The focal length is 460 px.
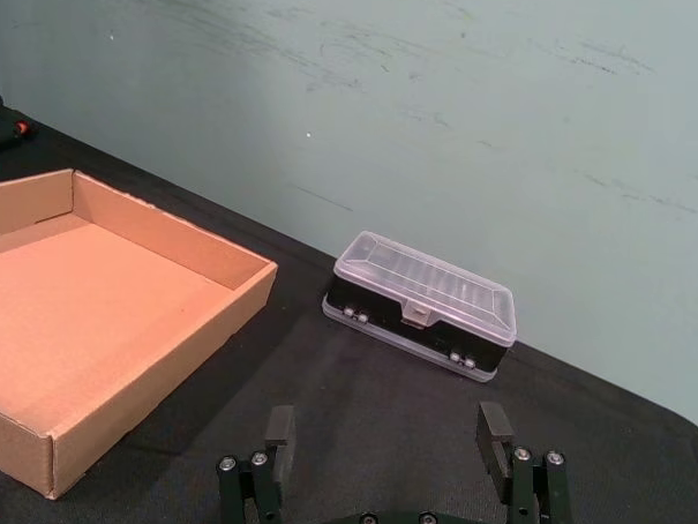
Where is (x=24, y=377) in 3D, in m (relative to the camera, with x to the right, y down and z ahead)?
(-0.175, 0.063, 0.244)

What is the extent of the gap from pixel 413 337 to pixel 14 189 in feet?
1.066

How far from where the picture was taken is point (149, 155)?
853mm

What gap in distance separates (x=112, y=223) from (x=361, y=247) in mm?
214

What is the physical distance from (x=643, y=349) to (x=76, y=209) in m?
0.741

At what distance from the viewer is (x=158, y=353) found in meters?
0.234

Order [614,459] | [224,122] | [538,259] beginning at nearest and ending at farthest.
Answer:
[614,459] < [538,259] < [224,122]

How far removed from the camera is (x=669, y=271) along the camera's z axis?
612 millimetres

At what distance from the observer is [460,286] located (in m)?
0.400

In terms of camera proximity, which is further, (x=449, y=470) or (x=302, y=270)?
(x=302, y=270)

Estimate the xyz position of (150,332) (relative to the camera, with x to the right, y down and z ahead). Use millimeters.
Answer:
(-132, 47, 301)

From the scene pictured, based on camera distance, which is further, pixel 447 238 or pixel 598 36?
pixel 447 238

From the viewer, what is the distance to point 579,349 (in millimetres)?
695

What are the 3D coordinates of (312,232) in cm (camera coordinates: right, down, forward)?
(-6.4, -5.1, 78.9)

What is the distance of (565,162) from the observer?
0.611m

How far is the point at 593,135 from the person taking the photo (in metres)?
0.589

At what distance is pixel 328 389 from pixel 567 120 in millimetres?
496

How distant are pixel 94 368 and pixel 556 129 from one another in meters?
0.594

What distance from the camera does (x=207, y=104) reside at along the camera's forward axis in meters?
0.770

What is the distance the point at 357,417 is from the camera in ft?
0.973

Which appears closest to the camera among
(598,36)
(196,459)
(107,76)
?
(196,459)

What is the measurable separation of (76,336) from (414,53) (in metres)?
0.551

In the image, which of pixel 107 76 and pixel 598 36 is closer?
pixel 598 36
